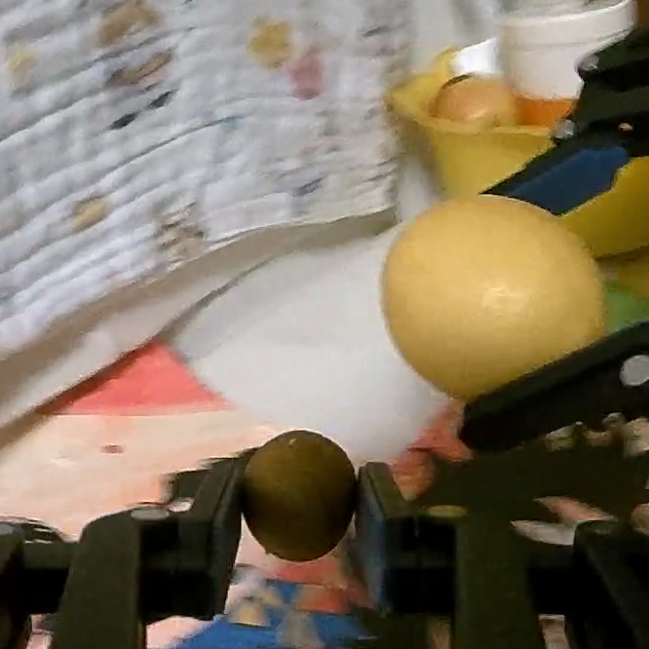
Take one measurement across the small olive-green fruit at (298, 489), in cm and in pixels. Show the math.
True span: about 3.0 cm
Endpoints: (296, 430), (302, 561)
Span in pixels = sqrt((302 - 296)^2 + (561 - 430)^2) = 131 px
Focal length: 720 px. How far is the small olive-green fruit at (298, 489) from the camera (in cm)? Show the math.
Distance from the camera = focal length * true span / span in pixels = 720 * 3.0 / 131 = 16.5 cm
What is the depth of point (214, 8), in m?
0.324
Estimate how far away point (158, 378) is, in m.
0.377
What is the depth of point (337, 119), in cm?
39.6
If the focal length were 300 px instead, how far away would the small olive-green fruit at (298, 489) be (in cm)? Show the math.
Distance from the camera = focal length * true span / span in pixels = 300 * 3.0 / 131 = 6.9 cm
